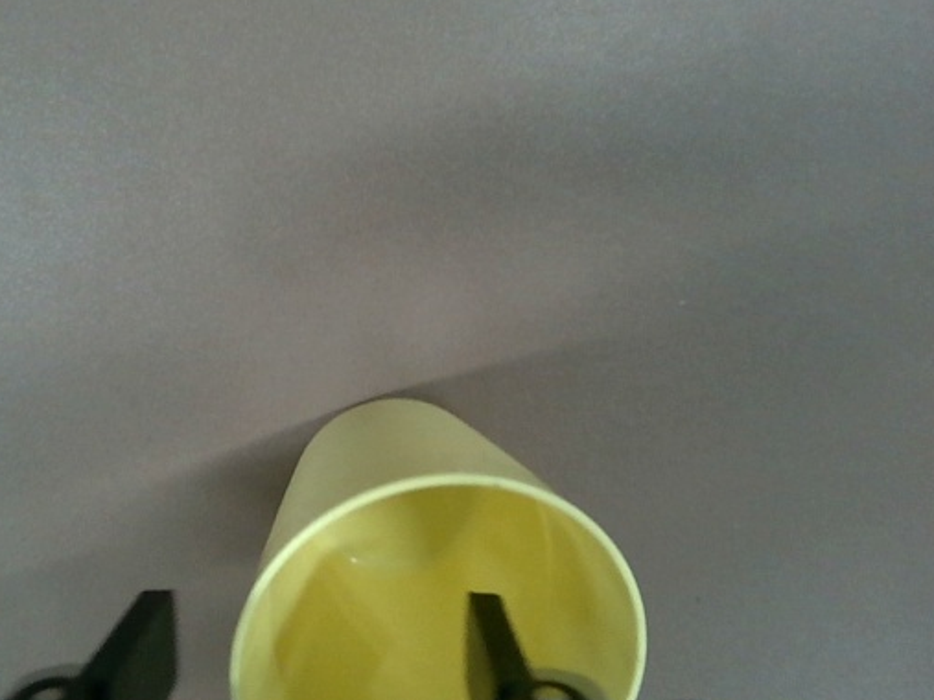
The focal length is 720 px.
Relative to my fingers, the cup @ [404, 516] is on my right.
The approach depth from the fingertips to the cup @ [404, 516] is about 4.5 cm.
